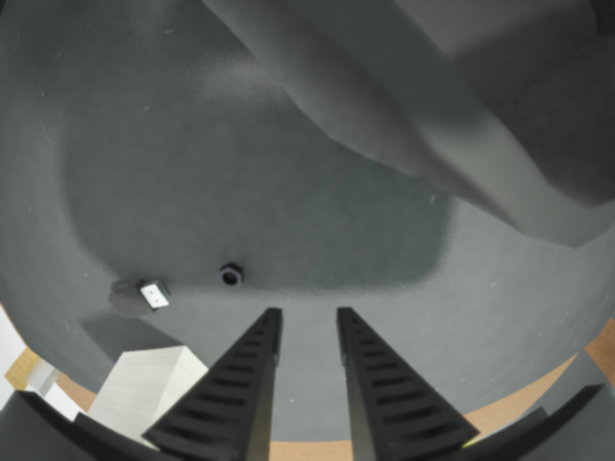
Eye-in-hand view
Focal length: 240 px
Input: For this image, determine the depth of the nut seen at 228,279.
Output: 98 mm
Input: For this image, determine the depth of the plug seen at 138,298.
Output: 95 mm
Input: For this image, determine the depth of pixel 187,171.
Output: 82 mm
Input: For this image, determine the depth of pixel 135,196.
Output: 85 mm
Input: For this image, determine the depth of pixel 324,151.
Output: 80 mm
Input: For this image, determine the depth of pixel 217,125.
Output: 76 mm
Input: Is the camera more than 200 mm away from pixel 177,274? Answer yes or no.
Output: no
Input: Tell me the distance from the camera to pixel 246,236.
Output: 92 mm
